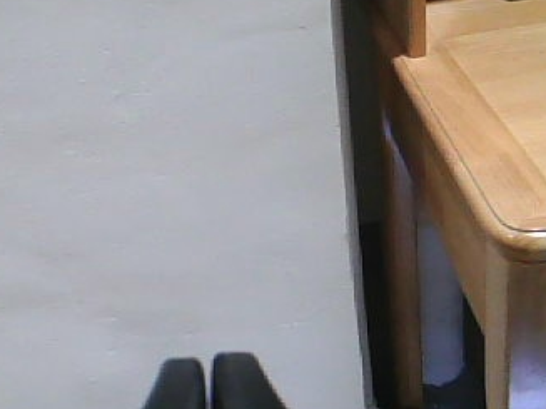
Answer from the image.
Comparing the spot at column 418, row 383 and the spot at column 62, row 45, the smaller distance from the camera belongs to the spot at column 62, row 45.
Seen from the camera, the spot at column 139, row 211 lies at a depth of 820 millimeters.
Judging by eye, the spot at column 294, row 326 is 908 millimeters from the camera.
The spot at column 151, row 267 appears at a camera distance of 855 millimeters.
